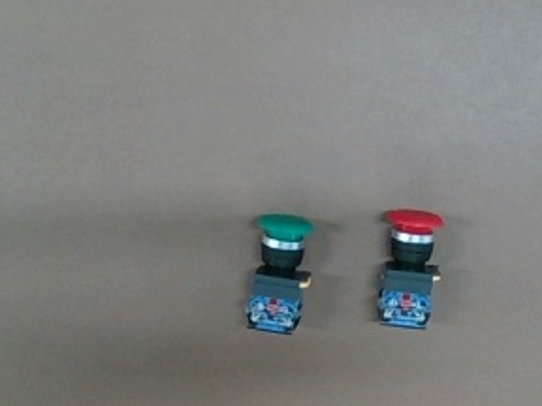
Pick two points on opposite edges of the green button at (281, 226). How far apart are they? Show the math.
Real size ~ 3.5 cm
Edge pixels: (258, 224), (310, 230)
Size in the image = sqrt((310 - 258)**2 + (230 - 224)**2) = 52 px
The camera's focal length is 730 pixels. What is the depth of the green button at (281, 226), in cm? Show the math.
Depth = focal length * real size / size in the image = 730 * 3.5 / 52 = 49.1 cm
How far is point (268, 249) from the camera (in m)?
0.494
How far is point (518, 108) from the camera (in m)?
0.494
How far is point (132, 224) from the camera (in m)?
0.515
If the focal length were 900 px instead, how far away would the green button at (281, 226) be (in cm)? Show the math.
Depth = focal length * real size / size in the image = 900 * 3.5 / 52 = 60.6 cm
